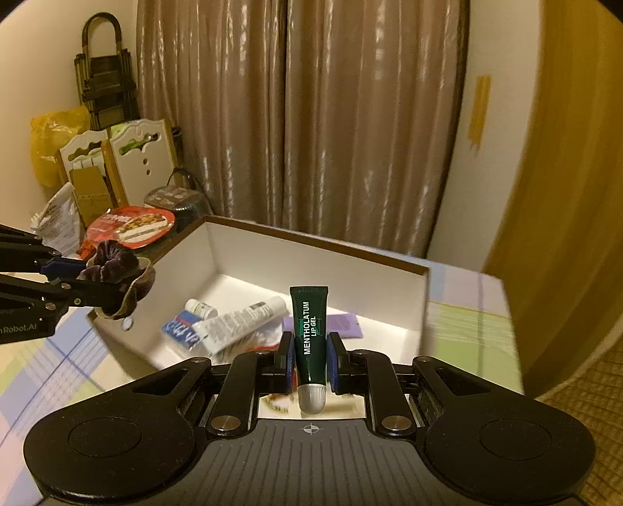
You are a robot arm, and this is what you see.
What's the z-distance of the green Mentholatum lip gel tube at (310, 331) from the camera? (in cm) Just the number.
13.7
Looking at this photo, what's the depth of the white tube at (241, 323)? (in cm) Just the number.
35.8
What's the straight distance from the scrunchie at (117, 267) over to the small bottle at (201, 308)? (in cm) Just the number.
23.1
